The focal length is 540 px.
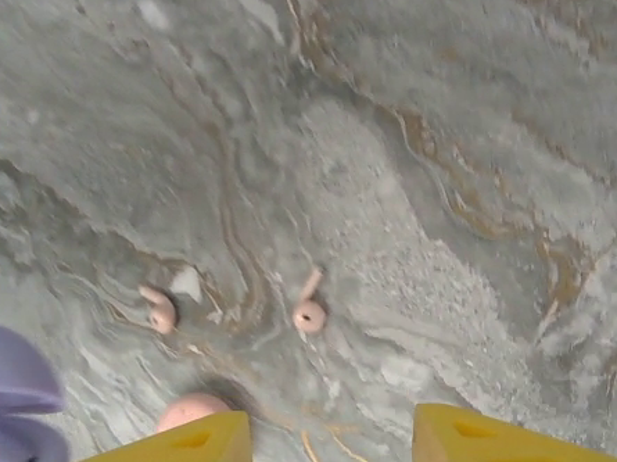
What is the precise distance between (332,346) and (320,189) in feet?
0.269

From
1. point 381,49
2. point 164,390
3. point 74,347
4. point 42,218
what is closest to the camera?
point 381,49

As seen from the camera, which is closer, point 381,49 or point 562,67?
point 562,67

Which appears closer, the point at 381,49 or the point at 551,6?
the point at 551,6

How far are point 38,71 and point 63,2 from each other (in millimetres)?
53

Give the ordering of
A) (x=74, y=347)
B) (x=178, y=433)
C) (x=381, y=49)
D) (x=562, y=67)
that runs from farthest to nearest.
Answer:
(x=74, y=347) → (x=381, y=49) → (x=562, y=67) → (x=178, y=433)

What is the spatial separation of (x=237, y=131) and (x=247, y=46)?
0.052m

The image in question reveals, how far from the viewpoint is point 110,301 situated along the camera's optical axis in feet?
1.095

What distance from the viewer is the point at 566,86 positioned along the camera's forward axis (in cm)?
24.8

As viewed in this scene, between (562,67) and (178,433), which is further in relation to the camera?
(562,67)

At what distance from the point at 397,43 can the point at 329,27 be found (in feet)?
0.139

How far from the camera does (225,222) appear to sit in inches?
12.22

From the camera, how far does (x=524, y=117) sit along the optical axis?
0.834 feet

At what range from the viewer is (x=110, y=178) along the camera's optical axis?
0.348 meters

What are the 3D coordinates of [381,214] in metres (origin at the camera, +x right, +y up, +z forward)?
(0.037, 0.008, 0.275)

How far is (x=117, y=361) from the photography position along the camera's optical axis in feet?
1.068

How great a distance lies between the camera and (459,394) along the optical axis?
248 mm

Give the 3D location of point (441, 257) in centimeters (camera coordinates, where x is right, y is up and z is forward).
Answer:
(6.4, -1.3, 26.0)

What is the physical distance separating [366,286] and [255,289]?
6.3cm

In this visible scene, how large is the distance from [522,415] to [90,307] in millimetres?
253

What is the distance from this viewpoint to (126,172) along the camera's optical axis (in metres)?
0.343

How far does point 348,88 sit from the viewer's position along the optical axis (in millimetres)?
293

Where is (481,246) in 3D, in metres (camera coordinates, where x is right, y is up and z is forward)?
(0.082, -0.007, 0.254)
